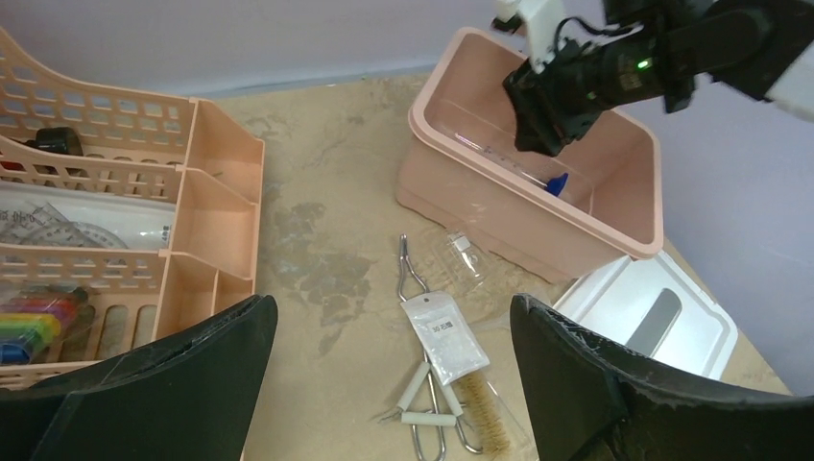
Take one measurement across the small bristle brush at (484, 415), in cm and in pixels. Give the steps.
Real size ≈ 3.0 cm
Endpoints: (469, 421), (498, 410)
Size in pixels = √((498 − 469)² + (421 − 410)²) = 31 px
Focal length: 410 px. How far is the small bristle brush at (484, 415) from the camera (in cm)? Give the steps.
Depth = focal length × real size ÷ size in pixels = 410 × 3.0 ÷ 31 = 39.7 cm
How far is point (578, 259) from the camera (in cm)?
46.1
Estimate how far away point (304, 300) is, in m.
0.415
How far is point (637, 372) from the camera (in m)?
0.078
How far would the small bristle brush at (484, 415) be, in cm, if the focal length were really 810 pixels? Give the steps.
Depth = focal length × real size ÷ size in pixels = 810 × 3.0 ÷ 31 = 78.4 cm
